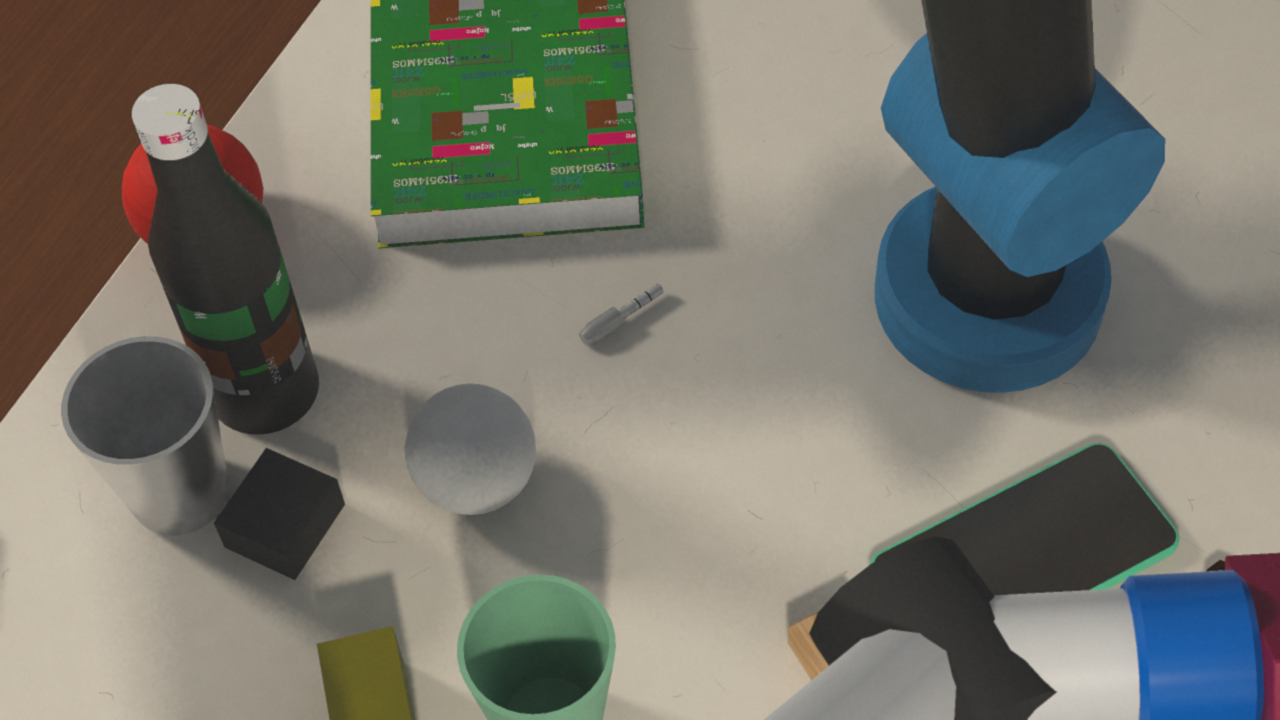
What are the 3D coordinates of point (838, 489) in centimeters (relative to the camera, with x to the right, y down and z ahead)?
(10.3, 6.7, 103.4)

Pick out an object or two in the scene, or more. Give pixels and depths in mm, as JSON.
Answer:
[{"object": "cup", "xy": [145, 419], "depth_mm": 1028}]

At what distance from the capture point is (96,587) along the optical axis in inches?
40.00

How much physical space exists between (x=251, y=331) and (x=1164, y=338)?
0.485m

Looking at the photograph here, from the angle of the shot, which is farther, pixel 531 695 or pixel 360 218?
pixel 360 218

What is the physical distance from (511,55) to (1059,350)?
36.2cm

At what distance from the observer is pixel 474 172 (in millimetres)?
1116

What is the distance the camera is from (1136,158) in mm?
944

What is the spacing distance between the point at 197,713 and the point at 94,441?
0.475 feet

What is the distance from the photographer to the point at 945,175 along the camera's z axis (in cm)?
96.1

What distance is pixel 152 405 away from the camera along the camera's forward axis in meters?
1.023

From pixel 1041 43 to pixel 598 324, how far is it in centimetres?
32.2

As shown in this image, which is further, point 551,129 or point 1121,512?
point 551,129

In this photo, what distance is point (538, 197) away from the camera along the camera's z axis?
1.105m

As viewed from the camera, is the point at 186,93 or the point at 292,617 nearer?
the point at 186,93

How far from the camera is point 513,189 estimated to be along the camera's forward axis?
110.8 centimetres

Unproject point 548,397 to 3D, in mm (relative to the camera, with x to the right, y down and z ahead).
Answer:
(-49, 20, 1070)

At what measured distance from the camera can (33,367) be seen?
2141 millimetres
